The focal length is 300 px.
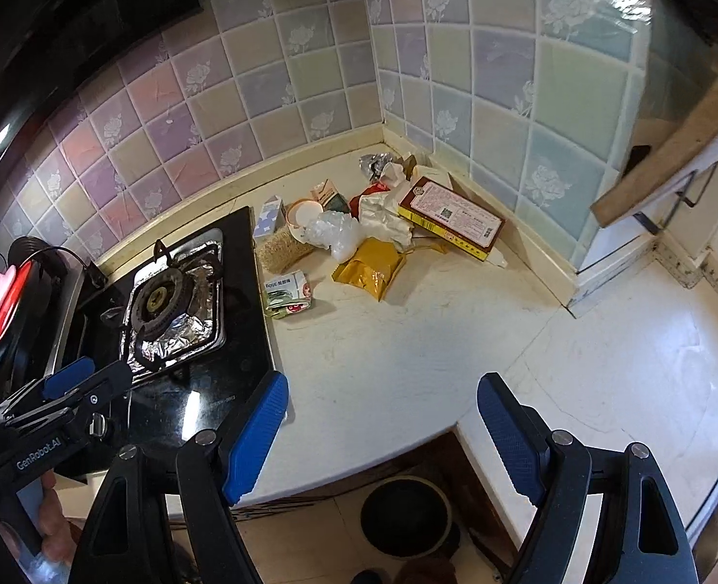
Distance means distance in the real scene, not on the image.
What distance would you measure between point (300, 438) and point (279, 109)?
569 millimetres

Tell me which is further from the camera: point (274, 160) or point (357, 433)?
point (274, 160)

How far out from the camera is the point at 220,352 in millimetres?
347

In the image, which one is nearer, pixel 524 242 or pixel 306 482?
pixel 306 482

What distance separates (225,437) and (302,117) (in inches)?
24.06

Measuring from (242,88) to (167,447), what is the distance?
0.601 meters

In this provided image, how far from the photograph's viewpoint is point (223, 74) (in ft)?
1.329

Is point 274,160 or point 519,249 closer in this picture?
point 519,249

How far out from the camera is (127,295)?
18.46 inches

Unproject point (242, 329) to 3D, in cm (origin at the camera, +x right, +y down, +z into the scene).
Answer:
(-15.0, 4.7, 36.3)

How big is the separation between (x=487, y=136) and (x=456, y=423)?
1.127ft

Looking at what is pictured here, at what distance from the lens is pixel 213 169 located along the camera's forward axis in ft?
1.768

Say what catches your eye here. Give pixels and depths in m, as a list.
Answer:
- pale corner counter (393, 356): 0.312 m

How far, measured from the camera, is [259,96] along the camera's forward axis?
468 mm

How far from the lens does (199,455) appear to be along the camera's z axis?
69mm

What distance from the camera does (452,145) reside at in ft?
1.329

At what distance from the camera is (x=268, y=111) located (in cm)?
49.7

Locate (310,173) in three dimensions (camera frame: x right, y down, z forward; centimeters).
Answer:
(-10.4, -24.7, 58.4)
